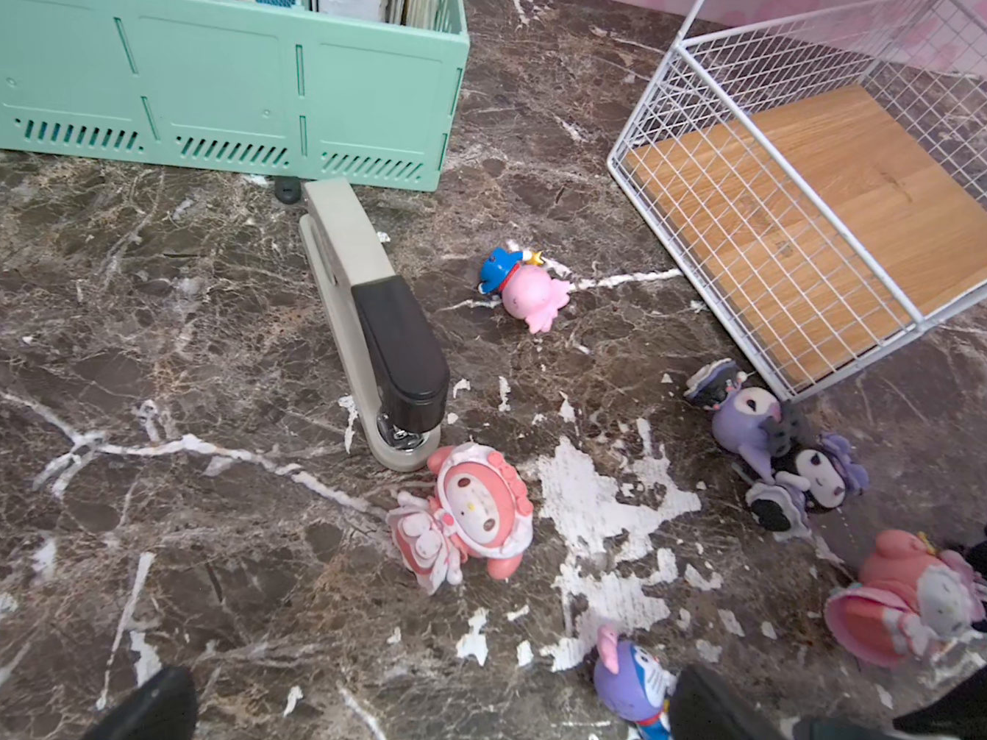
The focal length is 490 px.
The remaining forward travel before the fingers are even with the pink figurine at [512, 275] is two hundred nineteen millimetres.
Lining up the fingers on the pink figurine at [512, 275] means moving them forty-six millimetres right and twenty-five millimetres up.
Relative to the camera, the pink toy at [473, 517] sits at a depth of two hundred seven millimetres.
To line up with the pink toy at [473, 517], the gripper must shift right.
